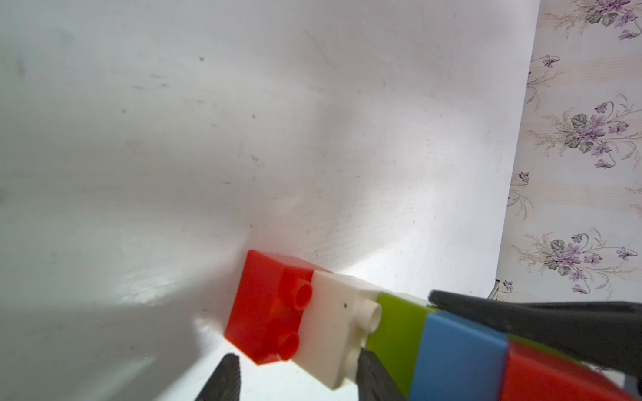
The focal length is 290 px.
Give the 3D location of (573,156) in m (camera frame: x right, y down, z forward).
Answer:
(0.460, -0.075, 0.572)

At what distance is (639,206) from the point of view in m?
0.514

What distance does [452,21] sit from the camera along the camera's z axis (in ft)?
0.718

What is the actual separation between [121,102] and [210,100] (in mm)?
23

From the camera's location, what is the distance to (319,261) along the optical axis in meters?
0.134

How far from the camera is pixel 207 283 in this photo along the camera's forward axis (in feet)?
0.300

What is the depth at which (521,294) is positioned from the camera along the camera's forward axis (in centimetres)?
61.7

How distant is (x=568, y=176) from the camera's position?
574 millimetres

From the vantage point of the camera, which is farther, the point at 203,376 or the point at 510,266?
the point at 510,266

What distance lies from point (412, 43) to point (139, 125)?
0.159 m

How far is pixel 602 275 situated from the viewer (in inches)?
21.14

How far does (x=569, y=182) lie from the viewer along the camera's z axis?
57.2 cm

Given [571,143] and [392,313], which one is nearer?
[392,313]

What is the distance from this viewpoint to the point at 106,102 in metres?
0.063

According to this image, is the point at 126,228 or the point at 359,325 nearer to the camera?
the point at 126,228

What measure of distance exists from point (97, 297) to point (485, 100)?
349mm

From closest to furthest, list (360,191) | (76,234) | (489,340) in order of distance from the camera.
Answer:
(76,234)
(489,340)
(360,191)

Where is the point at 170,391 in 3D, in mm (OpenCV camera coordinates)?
(-47, 56, 87)

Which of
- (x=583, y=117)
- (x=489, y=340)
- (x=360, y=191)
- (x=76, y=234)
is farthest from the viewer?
(x=583, y=117)

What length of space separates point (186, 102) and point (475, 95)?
28.0cm

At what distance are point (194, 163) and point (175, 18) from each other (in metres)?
0.035

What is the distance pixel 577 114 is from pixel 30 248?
754 mm

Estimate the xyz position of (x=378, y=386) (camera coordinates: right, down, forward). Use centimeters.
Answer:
(1.5, 4.6, 7.8)
